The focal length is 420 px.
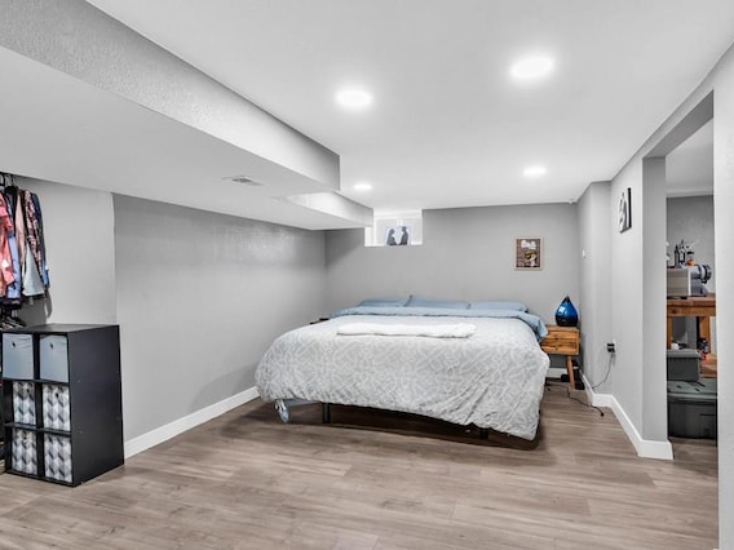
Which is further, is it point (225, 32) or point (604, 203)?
point (604, 203)

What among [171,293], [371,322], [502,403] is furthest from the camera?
[371,322]

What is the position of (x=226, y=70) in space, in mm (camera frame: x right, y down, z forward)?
(-577, -847, 1750)

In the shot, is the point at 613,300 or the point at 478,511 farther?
the point at 613,300

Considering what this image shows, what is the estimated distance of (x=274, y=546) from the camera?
201 centimetres

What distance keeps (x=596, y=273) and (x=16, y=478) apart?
15.5ft

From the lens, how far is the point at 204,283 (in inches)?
154

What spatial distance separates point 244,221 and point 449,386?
2.72m

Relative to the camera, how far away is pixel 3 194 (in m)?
2.88

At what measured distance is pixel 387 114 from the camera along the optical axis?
87.6 inches

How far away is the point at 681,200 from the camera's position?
452 cm

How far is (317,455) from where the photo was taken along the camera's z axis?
3.02m

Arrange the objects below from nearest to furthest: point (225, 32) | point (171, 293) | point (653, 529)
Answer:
point (225, 32)
point (653, 529)
point (171, 293)

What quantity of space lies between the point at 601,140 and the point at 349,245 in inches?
154

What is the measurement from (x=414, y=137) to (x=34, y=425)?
3112 millimetres

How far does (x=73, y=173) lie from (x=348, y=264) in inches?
154

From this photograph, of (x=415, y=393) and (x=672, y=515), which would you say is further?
(x=415, y=393)

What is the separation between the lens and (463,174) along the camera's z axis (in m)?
3.59

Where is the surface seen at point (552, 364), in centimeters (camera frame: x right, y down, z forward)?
(231, 112, 508)

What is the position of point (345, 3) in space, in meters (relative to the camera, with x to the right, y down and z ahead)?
(-0.06, -0.84, 1.30)

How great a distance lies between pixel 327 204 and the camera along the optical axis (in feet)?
13.9

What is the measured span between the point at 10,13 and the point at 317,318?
5.00m

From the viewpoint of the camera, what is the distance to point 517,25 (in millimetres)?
1395
